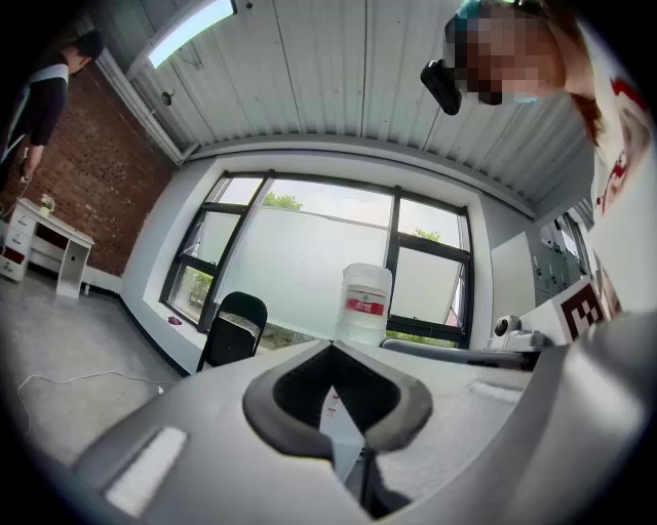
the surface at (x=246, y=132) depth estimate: 1.51 m
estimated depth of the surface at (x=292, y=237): 1.57 m
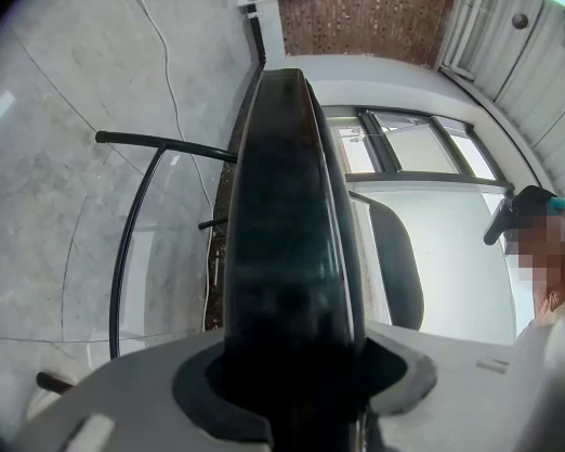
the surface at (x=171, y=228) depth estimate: 0.45 m
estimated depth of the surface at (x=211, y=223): 0.61 m
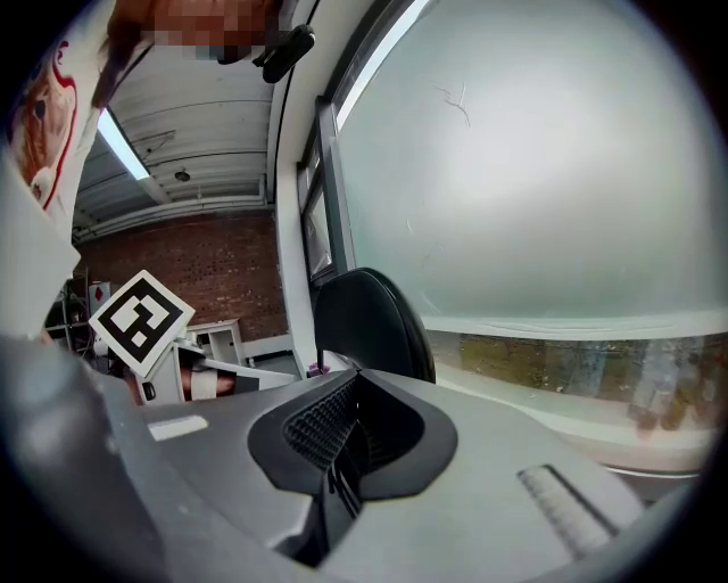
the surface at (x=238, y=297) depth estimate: 2.24 m
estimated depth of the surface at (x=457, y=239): 0.42 m
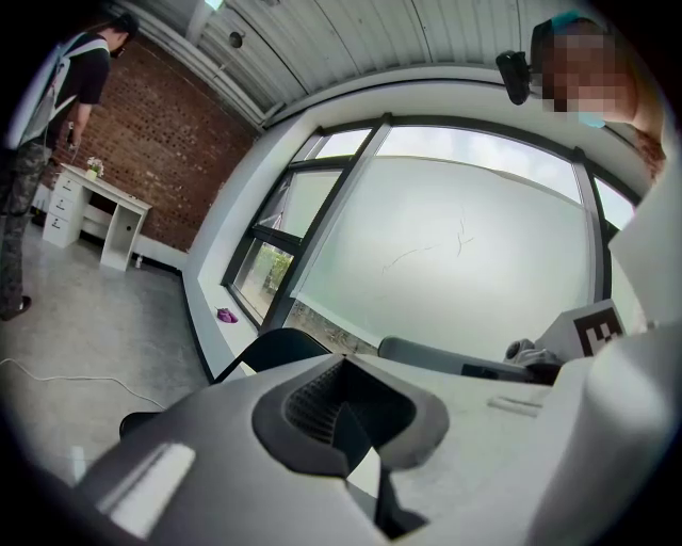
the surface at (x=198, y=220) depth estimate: 1.70 m
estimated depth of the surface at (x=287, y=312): 1.01 m
